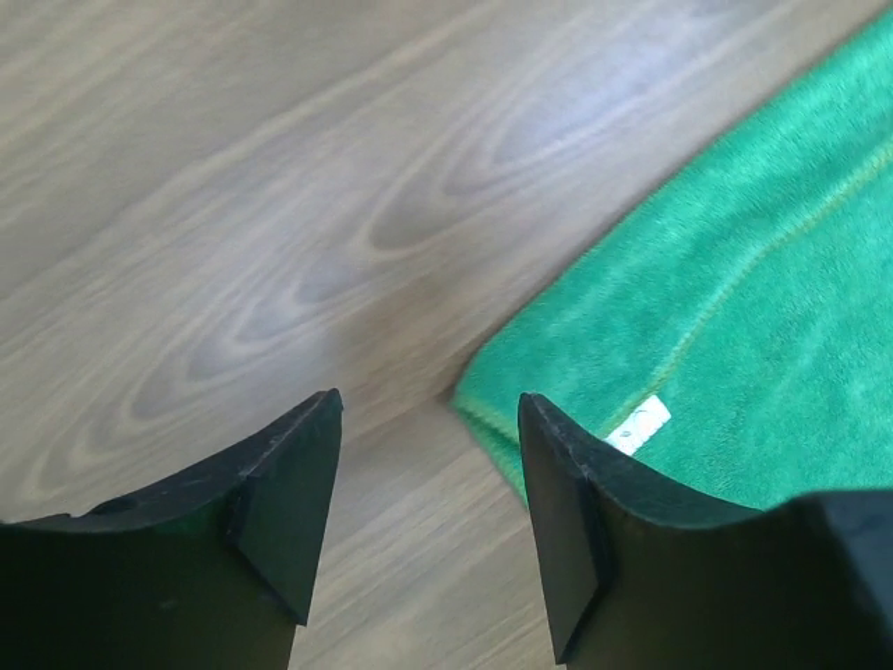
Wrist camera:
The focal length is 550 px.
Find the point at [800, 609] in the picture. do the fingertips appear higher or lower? The fingertips are higher in the picture.
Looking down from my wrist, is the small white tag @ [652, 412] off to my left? No.
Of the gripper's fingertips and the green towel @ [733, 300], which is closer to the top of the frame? The green towel @ [733, 300] is closer to the top edge than the gripper's fingertips.
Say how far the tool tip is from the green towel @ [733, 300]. My estimate: 5.8 inches.
